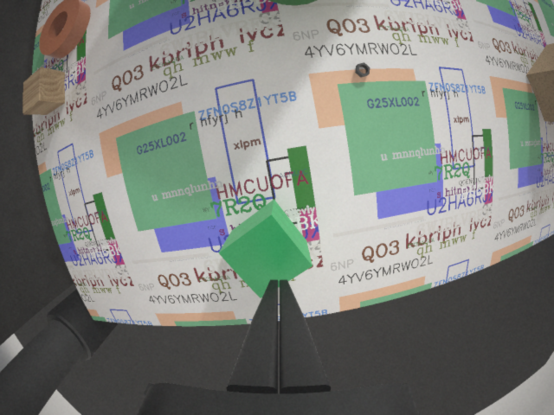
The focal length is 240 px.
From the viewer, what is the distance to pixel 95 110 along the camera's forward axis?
0.522 ft

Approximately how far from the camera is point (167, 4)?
0.136 meters

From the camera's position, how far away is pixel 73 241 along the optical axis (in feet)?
0.631

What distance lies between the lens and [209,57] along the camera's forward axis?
0.150 meters

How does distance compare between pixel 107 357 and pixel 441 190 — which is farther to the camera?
pixel 107 357

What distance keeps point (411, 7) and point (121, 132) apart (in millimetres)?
268

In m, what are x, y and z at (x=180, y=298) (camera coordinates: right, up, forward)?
(-0.090, -0.085, 0.202)

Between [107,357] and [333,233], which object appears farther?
[107,357]

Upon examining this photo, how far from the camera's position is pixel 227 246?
142mm

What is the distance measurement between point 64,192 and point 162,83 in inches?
6.07

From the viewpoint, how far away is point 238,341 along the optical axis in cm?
131.1

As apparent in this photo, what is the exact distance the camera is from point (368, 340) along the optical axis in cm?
129.4

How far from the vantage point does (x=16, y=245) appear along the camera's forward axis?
0.229 metres

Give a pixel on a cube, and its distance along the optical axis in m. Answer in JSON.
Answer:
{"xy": [43, 92], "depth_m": 0.125}

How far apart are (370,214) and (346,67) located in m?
0.113

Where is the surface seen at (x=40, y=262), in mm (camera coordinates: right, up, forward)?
(-430, -100, 278)

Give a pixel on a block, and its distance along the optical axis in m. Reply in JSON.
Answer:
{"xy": [267, 249], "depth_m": 0.141}

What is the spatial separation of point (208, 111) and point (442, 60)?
0.198 metres

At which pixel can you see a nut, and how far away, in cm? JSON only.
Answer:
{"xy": [364, 67], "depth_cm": 14.7}
